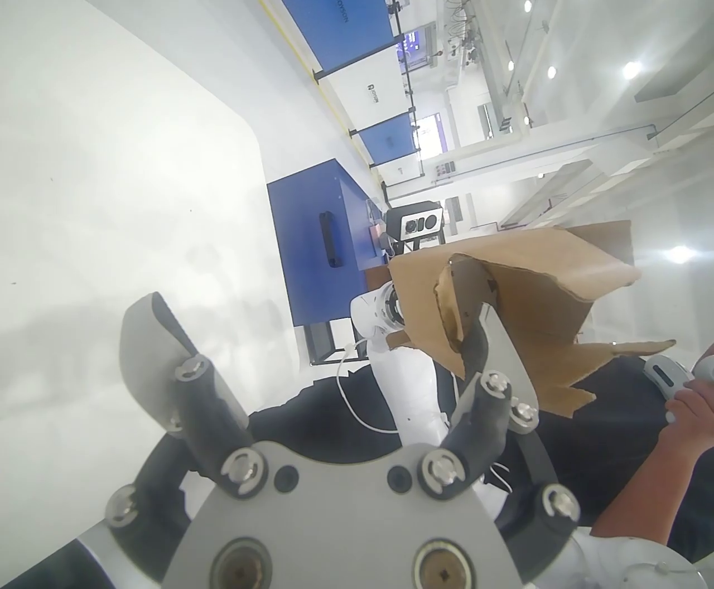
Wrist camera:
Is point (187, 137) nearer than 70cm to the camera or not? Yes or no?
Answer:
yes
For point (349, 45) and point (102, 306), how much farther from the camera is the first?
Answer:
approximately 269.9cm
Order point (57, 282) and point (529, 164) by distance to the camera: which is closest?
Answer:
point (57, 282)
